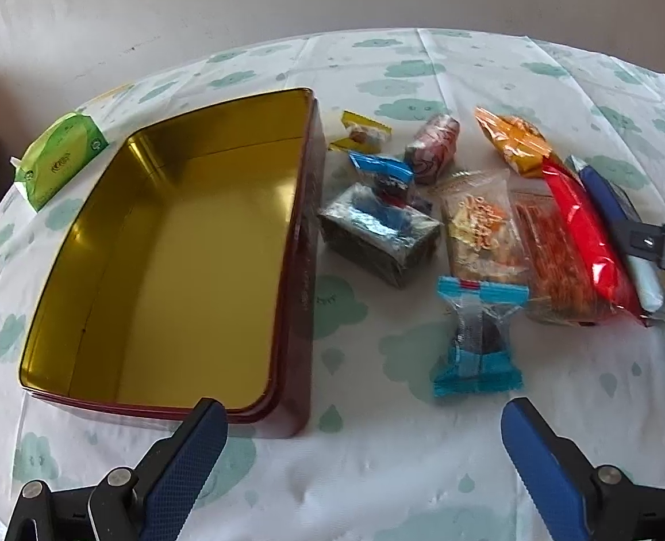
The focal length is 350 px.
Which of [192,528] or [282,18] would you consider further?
[282,18]

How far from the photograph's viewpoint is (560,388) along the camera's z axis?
14.4cm

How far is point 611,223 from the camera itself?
158 millimetres

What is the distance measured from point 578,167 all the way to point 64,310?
1.194 feet

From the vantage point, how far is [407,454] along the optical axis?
0.467ft

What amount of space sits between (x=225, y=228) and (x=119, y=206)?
11.2cm

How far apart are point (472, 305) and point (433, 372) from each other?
3.9cm

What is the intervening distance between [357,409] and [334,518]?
2.13 inches

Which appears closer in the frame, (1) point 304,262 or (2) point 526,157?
(1) point 304,262

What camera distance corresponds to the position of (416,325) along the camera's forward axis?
179 millimetres

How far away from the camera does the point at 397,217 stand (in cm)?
18.8

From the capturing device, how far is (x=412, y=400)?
6.17 inches

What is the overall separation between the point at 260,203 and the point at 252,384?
133 millimetres

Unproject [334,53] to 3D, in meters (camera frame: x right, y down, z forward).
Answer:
(-0.004, -0.293, 0.415)

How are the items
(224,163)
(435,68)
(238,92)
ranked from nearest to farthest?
(224,163) < (435,68) < (238,92)

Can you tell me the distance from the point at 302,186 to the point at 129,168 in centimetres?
19.5

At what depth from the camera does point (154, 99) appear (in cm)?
44.6

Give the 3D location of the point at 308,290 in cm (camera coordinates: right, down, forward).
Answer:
(-1.2, 1.0, 18.5)

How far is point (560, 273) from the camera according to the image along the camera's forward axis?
156mm

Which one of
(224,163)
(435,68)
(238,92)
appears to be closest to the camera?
(224,163)

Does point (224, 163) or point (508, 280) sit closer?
point (508, 280)

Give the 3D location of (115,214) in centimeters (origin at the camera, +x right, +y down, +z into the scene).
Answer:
(-18.4, -5.1, 25.8)

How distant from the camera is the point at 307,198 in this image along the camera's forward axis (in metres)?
0.196
